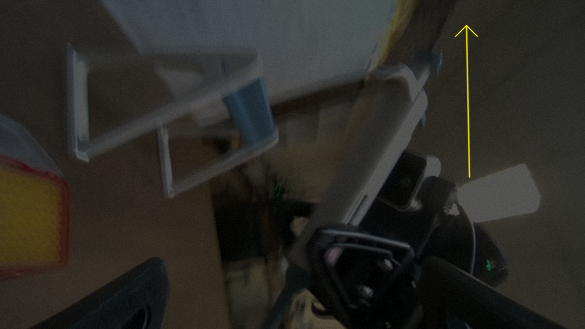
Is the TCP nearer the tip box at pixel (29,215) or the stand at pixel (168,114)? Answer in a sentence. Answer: It would be the tip box.
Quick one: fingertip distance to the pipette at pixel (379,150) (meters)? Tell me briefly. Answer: About 0.129m.
